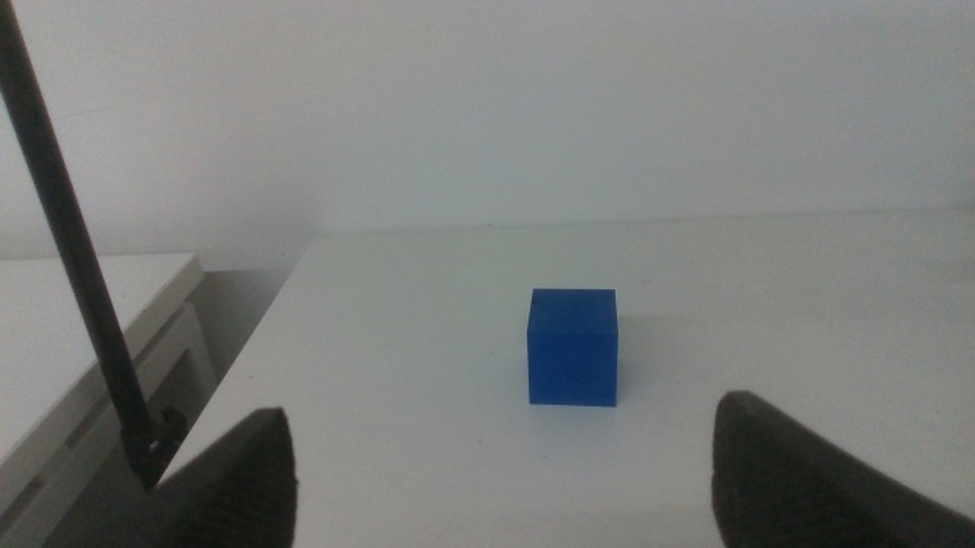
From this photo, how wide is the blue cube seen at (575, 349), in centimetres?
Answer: Somewhere near 5.0 centimetres.
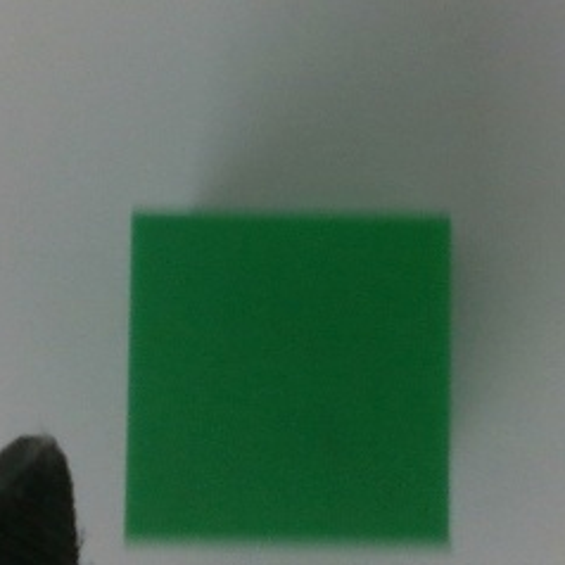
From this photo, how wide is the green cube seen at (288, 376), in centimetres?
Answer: Somewhere near 5.4 centimetres.
